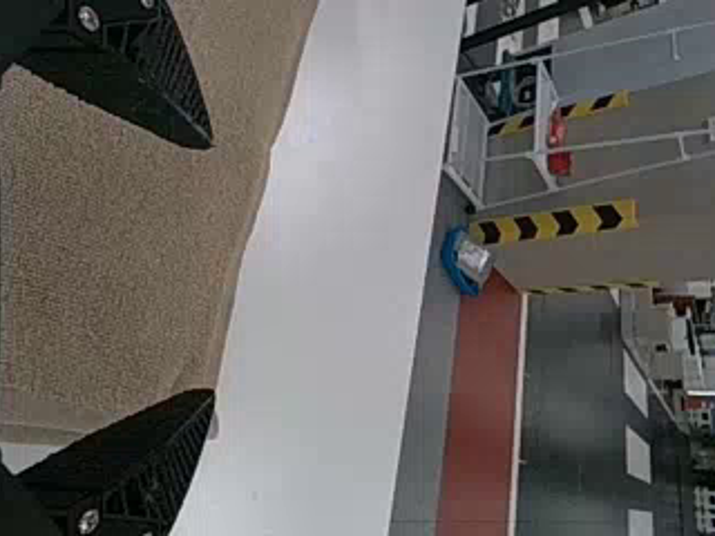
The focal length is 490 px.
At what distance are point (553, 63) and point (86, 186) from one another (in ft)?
9.190

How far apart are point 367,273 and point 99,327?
229 millimetres

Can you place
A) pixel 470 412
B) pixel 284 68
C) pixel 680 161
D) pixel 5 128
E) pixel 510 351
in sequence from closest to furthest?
1. pixel 5 128
2. pixel 284 68
3. pixel 680 161
4. pixel 470 412
5. pixel 510 351

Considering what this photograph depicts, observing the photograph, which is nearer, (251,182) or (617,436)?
(251,182)

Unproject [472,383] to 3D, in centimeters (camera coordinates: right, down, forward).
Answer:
(58.1, 57.9, 239.8)

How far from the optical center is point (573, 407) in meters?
3.818

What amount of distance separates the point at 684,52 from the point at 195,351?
2.667 metres

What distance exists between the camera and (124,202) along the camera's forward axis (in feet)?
0.878

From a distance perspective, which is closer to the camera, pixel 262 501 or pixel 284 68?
pixel 262 501

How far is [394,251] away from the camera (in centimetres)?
46.8

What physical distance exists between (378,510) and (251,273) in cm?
23.1

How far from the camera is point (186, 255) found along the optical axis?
0.290 m

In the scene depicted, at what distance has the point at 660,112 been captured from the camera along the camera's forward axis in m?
2.072

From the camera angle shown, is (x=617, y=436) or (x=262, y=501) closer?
(x=262, y=501)

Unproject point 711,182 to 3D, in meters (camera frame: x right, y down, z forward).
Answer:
(1.439, -0.351, 1.827)

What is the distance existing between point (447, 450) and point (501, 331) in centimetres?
87.6

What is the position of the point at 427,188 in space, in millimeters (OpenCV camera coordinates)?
(79, -88, 533)

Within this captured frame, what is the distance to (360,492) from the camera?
0.393m

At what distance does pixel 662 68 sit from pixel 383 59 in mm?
2308

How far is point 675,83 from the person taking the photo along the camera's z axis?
208.0 centimetres

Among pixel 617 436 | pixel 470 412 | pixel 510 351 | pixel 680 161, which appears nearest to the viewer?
pixel 680 161

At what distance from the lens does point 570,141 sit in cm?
230.3

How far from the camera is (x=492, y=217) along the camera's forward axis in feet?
7.869
